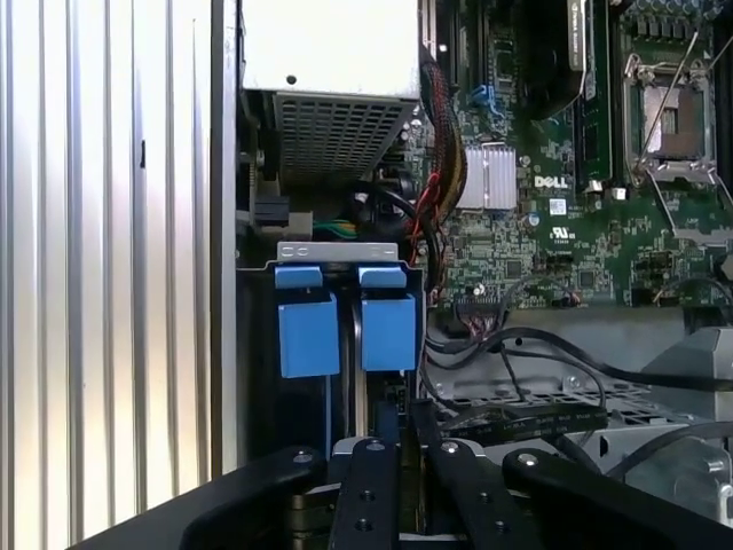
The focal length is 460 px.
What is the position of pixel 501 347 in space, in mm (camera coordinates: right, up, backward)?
(94, -46, -313)

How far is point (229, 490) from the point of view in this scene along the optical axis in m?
0.088

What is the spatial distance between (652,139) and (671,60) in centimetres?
6.5

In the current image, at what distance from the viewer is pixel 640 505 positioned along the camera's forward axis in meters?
0.081

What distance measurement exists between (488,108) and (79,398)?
1.089 feet

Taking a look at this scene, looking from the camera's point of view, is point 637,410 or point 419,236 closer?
point 419,236

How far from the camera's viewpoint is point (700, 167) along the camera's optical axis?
34.3 centimetres

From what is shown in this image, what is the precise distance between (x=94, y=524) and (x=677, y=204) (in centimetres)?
46.6

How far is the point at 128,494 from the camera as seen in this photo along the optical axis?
28.6 cm

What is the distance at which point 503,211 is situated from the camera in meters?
0.319

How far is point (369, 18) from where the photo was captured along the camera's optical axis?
0.158m

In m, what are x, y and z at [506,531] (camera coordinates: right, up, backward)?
(0.023, -0.042, -0.075)

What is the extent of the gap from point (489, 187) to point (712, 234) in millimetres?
191

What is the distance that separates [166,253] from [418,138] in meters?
0.186

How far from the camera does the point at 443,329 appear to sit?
315mm

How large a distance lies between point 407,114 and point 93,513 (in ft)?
0.987

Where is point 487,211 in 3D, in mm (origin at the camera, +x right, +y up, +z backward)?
(85, 49, -316)

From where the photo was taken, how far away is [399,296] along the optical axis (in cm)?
16.8

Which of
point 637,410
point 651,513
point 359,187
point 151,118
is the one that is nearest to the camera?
point 651,513

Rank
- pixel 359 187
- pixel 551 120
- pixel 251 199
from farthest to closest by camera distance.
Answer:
pixel 551 120 → pixel 359 187 → pixel 251 199

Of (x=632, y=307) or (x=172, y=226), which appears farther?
(x=632, y=307)

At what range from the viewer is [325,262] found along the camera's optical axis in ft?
0.537

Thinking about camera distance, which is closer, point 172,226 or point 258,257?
point 258,257
